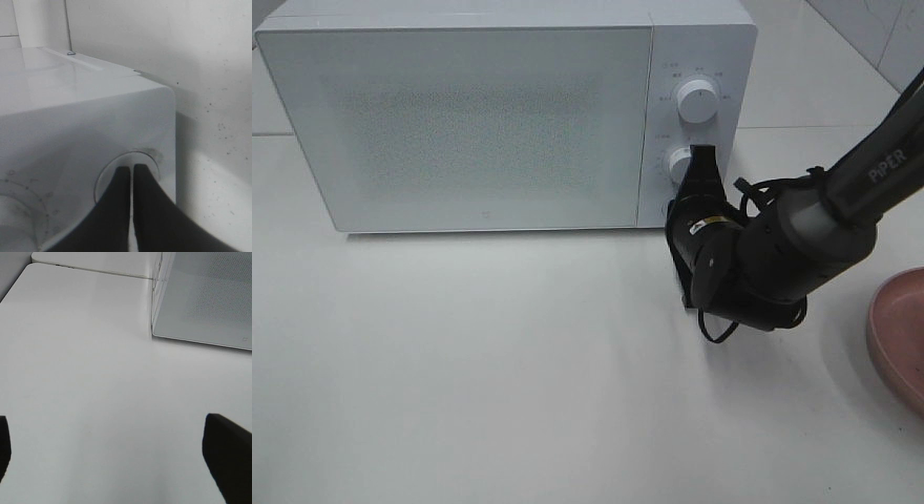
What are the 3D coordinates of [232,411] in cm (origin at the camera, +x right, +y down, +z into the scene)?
(12.6, 3.9, 38.4)

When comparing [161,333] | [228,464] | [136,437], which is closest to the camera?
[228,464]

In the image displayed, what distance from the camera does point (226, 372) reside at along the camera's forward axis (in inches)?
16.67

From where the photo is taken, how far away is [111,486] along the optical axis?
1.024ft

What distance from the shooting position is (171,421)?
0.371 meters

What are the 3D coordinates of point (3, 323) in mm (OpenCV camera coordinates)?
(-177, -79, 457)

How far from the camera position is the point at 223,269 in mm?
357

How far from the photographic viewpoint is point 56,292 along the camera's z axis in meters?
0.522

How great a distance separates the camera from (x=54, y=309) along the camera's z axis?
0.493 metres

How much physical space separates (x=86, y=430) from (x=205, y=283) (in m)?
0.215

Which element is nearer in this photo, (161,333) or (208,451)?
(208,451)

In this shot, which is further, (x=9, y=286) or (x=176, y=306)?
(x=9, y=286)

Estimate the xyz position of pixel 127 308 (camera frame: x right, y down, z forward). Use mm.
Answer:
(3, -114, 518)

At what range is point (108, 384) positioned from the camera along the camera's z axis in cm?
39.8

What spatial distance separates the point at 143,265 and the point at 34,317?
0.264 metres

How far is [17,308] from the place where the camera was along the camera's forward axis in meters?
0.483

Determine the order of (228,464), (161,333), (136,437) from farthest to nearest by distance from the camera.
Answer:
1. (161,333)
2. (136,437)
3. (228,464)

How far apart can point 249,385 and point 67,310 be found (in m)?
0.286

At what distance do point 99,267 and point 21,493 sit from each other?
0.445m

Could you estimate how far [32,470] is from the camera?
1.028ft

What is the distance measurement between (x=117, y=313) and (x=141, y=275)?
0.146 meters

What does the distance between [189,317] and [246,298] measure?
2.70 inches
